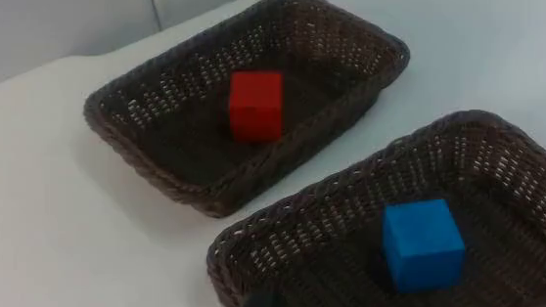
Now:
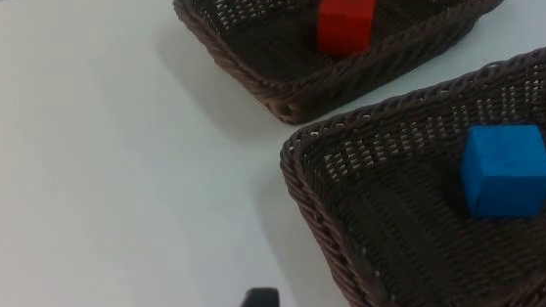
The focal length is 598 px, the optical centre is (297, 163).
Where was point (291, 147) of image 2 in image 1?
[216, 250]
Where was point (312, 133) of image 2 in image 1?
[236, 232]
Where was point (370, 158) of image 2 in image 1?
[296, 247]
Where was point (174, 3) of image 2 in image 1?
[85, 113]
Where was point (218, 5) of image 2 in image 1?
[130, 107]
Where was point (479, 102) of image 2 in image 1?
[391, 177]
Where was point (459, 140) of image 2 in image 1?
[378, 215]
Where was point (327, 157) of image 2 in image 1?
[253, 254]
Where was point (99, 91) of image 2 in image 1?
[16, 208]
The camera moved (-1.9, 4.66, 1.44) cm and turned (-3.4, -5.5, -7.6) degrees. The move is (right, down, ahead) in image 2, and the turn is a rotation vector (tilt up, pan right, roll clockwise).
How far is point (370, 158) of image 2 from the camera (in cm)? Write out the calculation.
In image 1: (296, 247)
Lens distortion: small
With the camera's turn undone = (296, 247) rotated by (3.4, 5.5, 7.6) degrees = (344, 214)
Disparity in y = 214 - 158 = 56 px
Pixels from centre = 214 - 163 = 51 px
Depth = (focal length * move down - pixels from centre * move ahead) / disparity = (598 * 4.66 - 51 * 1.44) / 56 = (2786.68 - 73.44) / 56 = 2713.24 / 56 = 48.5 cm
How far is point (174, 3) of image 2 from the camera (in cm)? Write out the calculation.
In image 1: (85, 113)
Lens distortion: small
With the camera's turn undone = (85, 113) rotated by (3.4, 5.5, 7.6) degrees = (157, 56)
Disparity in y = 56 - 3 = 53 px
Pixels from centre = 56 - 163 = -107 px
Depth = (focal length * move down - pixels from centre * move ahead) / disparity = (598 * 4.66 - (-107) * 1.44) / 53 = (2786.68 - (-154.08)) / 53 = 2940.76 / 53 = 55.5 cm
